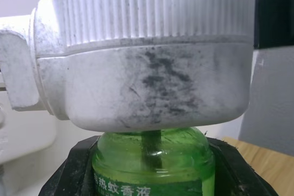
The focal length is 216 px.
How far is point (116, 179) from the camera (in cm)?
6.3
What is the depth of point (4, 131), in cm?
16.0
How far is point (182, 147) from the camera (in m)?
0.064
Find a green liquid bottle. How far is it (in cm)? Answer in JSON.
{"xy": [153, 189], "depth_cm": 6.0}
